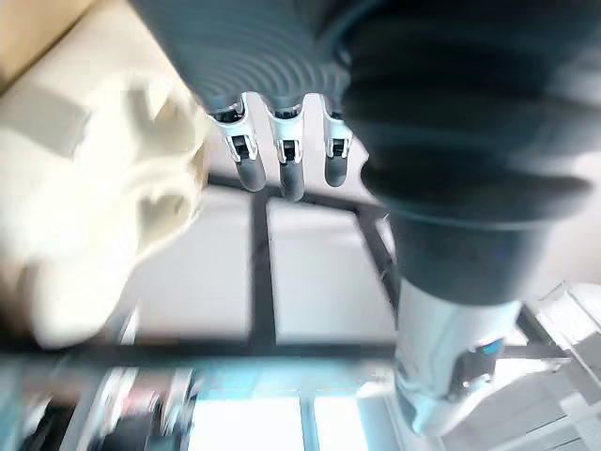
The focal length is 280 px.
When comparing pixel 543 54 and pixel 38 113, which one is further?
pixel 38 113

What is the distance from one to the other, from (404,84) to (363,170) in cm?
2.3

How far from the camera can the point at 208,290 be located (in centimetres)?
25.9

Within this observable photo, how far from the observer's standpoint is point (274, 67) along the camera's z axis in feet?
0.203

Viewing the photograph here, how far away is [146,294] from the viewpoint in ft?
0.808

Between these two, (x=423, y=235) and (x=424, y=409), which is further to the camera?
(x=424, y=409)

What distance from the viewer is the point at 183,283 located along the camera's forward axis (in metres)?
0.264

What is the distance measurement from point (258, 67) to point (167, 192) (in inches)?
8.14

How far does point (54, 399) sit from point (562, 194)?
0.249 m

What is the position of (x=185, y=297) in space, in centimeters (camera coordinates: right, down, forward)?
(-11.0, 5.8, 25.2)

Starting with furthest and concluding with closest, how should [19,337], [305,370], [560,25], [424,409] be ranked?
1. [305,370]
2. [19,337]
3. [424,409]
4. [560,25]

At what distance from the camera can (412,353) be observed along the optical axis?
8.4 centimetres

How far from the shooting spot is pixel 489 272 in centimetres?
6.0

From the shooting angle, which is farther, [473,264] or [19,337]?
[19,337]

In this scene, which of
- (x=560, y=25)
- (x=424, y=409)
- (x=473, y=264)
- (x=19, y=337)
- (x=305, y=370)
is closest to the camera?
(x=560, y=25)

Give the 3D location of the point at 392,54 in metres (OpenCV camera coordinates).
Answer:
(0.014, -0.031, 0.048)

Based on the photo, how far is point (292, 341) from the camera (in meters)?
0.220

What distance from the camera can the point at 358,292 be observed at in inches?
12.59

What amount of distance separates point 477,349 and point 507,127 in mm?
57

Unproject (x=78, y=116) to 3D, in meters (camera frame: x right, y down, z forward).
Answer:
(-0.112, -0.056, 0.136)

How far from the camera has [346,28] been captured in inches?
1.95

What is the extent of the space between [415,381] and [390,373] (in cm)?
17.4

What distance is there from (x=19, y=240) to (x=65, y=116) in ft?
0.201
